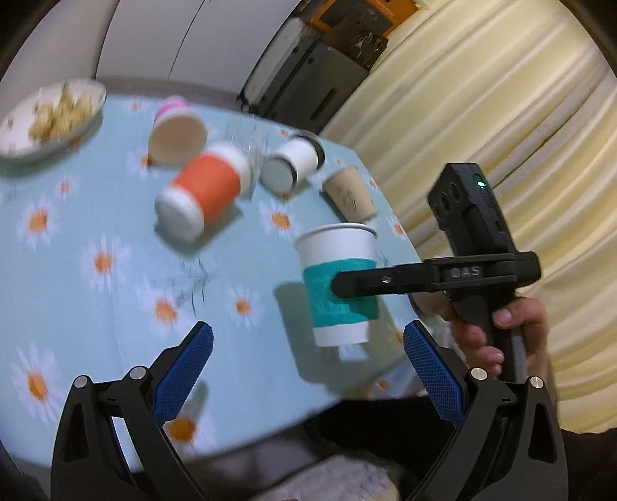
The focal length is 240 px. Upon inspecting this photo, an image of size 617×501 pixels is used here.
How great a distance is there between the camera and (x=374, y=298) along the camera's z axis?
17.4 cm

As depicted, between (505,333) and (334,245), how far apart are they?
0.504 ft

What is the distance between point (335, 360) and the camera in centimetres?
24.4

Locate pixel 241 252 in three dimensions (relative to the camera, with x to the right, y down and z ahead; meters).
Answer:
(-0.074, -0.006, 0.251)

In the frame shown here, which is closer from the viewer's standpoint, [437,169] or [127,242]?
[127,242]

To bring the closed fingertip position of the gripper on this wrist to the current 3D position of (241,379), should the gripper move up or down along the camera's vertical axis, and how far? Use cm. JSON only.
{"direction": "down", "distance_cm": 7.0}

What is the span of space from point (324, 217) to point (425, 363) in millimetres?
304

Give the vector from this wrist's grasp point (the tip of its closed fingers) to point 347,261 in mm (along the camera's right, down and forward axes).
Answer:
(27, -32, 38)

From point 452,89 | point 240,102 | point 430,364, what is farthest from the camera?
point 240,102

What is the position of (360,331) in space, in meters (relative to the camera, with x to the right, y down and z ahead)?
(0.036, 0.053, 0.163)

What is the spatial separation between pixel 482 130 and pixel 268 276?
99.8 centimetres

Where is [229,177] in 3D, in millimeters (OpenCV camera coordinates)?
(-77, -77, 209)

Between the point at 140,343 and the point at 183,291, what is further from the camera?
the point at 183,291

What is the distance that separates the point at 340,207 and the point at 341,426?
46.8 cm

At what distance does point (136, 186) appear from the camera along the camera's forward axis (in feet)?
0.68

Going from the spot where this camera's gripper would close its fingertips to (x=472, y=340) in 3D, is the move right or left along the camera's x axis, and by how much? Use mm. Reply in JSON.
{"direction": "right", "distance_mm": 126}

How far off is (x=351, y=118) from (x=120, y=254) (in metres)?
1.26

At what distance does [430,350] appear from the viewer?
84mm

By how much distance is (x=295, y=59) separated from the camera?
891 millimetres

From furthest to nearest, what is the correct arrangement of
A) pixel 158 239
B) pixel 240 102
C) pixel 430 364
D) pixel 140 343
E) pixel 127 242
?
pixel 240 102 → pixel 158 239 → pixel 127 242 → pixel 140 343 → pixel 430 364

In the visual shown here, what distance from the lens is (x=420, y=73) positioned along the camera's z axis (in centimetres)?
77.9

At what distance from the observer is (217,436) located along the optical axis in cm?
14.0

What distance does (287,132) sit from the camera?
18.28 inches

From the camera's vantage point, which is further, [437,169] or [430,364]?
[437,169]

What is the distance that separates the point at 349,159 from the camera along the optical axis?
56.6 cm

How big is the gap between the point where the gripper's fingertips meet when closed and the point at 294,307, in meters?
0.12

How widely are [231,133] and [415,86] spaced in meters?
1.04
